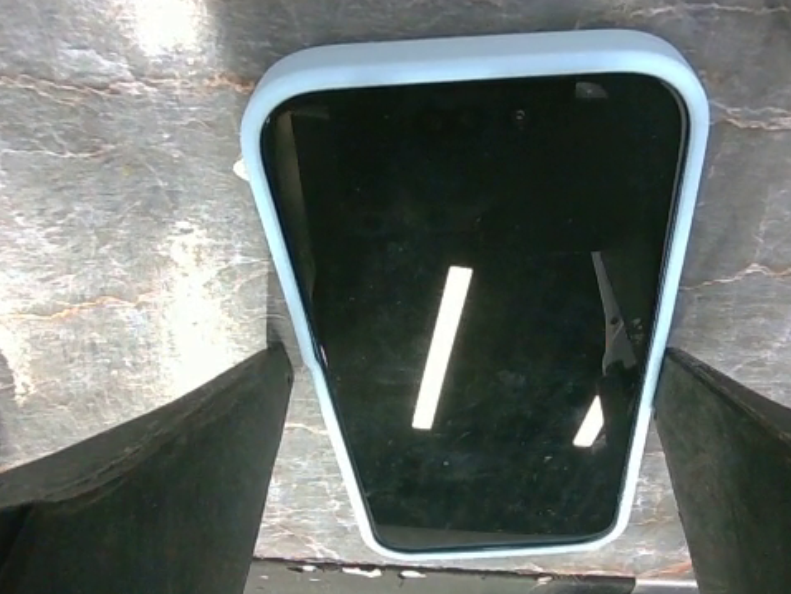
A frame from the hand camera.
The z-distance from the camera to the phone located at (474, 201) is 115mm.
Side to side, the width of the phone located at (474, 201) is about 77mm.
